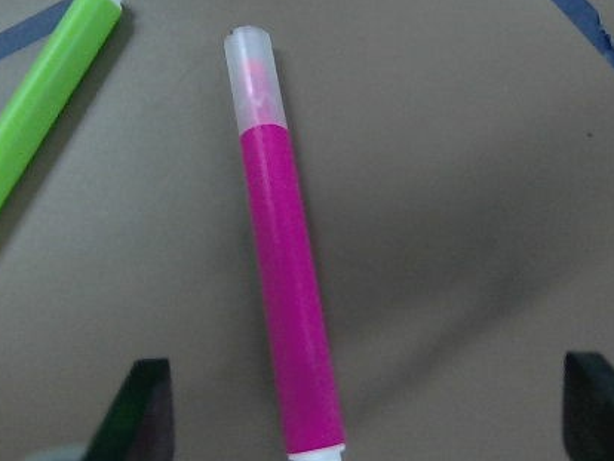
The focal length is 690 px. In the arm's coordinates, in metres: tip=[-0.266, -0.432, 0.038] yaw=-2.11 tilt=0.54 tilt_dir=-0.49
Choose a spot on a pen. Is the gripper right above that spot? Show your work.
Pen: pixel (288, 322)
Going straight down, the gripper lands at: (360, 389)
Gap right in the picture ~ -0.020 m
Gap up in the picture ~ 0.017 m
Picture right, in the arm's axes = (cos(yaw), sin(yaw)) = (cos(-2.11), sin(-2.11)) = (-0.513, -0.858)
Picture up, in the arm's axes = (-sin(yaw), cos(yaw)) = (0.858, -0.513)
Move = gap right * picture right + gap up * picture up = -0.020 * (-0.513, -0.858) + 0.017 * (0.858, -0.513) = (0.025, 0.008) m
Goal = tip + move = (-0.266, -0.432) + (0.025, 0.008) = (-0.241, -0.424) m
Distance to move = sqrt(0.025**2 + 0.008**2) = 0.026 m
Lined up (within 0.02 m)? 0.026 >= 0.02, so no
